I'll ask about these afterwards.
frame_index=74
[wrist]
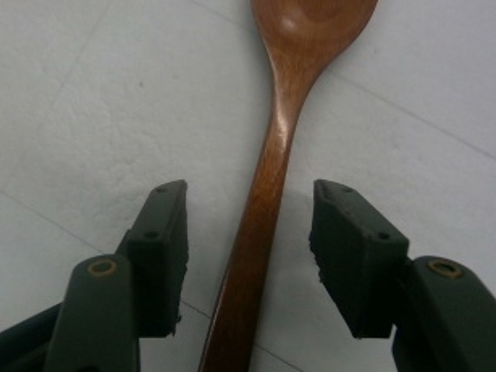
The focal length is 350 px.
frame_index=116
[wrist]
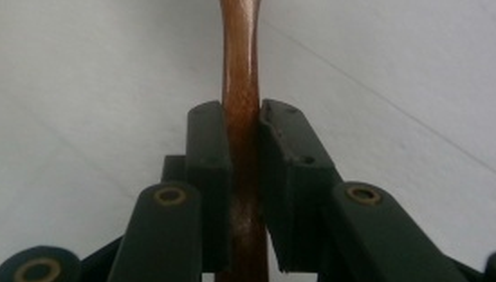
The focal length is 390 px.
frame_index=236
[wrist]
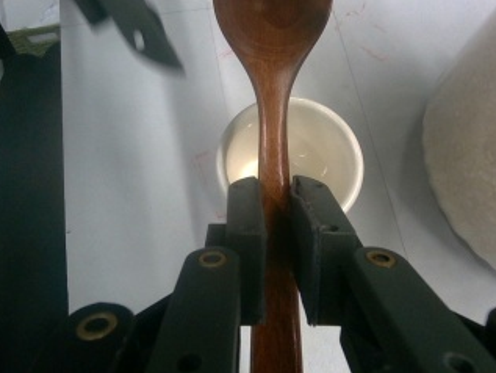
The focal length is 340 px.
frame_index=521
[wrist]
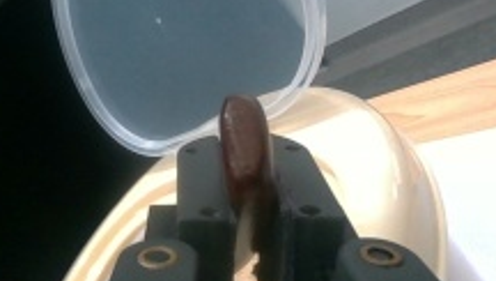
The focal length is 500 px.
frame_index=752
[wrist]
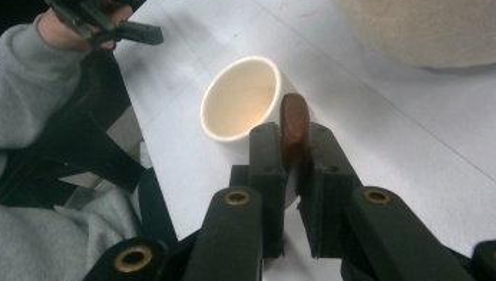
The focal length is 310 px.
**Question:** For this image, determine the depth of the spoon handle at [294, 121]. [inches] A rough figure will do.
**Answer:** 4 in

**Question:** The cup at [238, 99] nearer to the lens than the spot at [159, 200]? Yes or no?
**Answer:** yes

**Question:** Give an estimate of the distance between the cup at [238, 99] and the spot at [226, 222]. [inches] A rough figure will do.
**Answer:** 7 in

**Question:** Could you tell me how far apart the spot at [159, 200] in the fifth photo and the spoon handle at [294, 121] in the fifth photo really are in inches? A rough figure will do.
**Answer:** 13 in

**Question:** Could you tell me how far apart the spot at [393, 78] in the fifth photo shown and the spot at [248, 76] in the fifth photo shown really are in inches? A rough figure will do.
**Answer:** 4 in

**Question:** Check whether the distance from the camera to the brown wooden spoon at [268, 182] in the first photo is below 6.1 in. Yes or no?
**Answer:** yes

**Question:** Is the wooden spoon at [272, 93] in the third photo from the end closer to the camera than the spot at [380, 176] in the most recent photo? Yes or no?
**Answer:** yes

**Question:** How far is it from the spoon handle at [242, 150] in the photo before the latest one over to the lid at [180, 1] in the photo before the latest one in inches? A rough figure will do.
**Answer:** 6 in

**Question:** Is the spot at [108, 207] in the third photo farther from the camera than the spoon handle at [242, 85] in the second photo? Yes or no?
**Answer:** yes

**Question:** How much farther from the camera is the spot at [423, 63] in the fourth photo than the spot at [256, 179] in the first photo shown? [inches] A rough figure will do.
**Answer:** 65 in

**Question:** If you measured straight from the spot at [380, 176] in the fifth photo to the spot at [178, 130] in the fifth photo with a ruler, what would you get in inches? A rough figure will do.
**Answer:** 8 in

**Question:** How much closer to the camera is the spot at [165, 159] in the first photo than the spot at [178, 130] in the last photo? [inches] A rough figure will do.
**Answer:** 8 in

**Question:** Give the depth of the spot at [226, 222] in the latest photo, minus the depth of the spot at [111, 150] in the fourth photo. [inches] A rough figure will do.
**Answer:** -52 in

